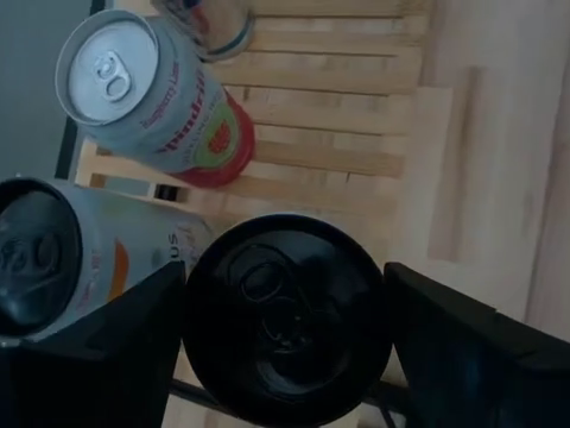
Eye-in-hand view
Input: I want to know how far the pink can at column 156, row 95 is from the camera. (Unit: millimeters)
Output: 158 millimeters
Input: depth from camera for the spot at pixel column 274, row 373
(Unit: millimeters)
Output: 97 millimeters
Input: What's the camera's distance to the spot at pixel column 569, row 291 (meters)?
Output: 0.361 meters
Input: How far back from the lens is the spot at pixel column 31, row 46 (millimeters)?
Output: 1587 millimeters
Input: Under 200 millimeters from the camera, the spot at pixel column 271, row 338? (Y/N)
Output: Y
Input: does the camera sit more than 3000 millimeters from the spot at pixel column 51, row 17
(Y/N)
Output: N
